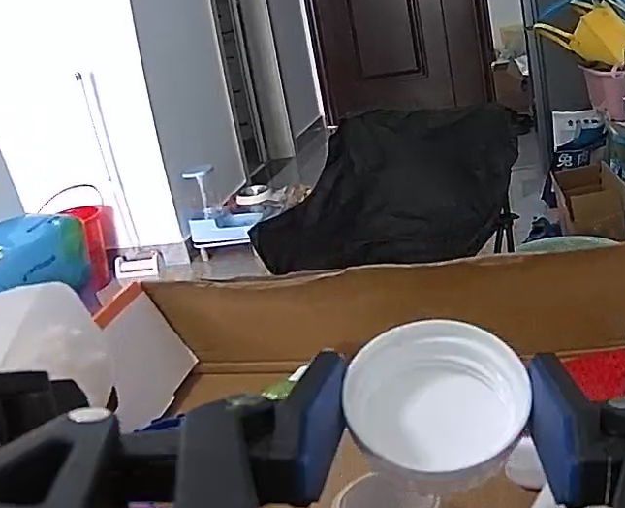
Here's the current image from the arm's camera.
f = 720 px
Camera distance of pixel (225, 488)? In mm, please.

77

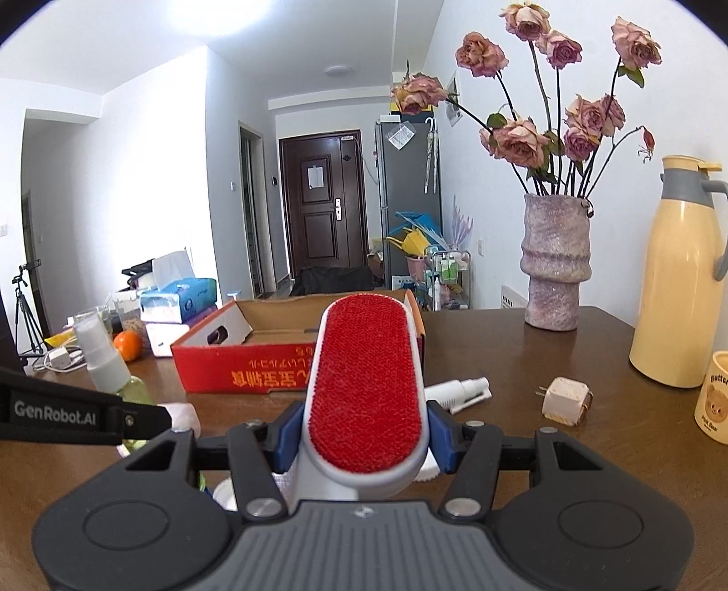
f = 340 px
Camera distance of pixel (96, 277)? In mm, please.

2713

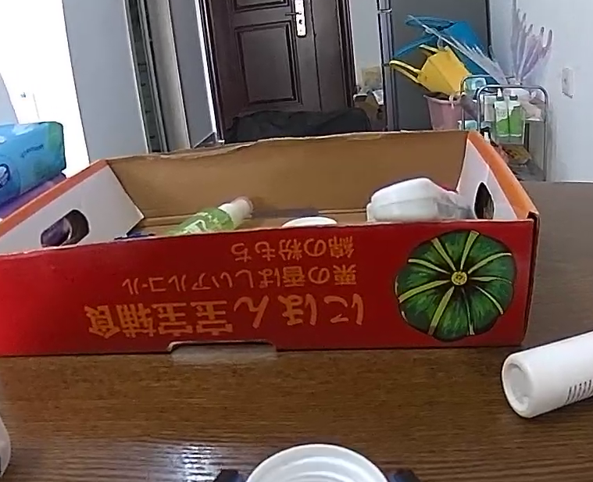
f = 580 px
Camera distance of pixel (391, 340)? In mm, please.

291

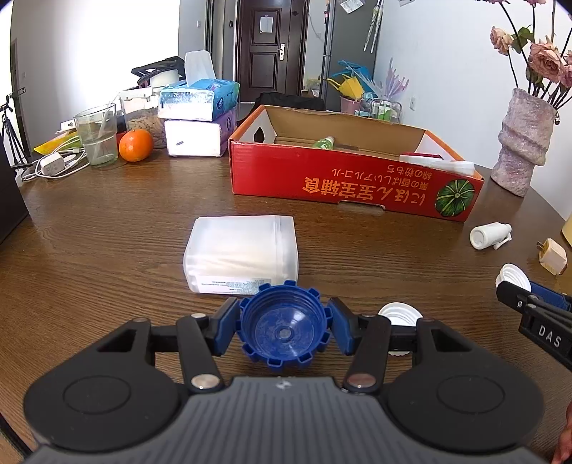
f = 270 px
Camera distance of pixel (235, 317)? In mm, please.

128

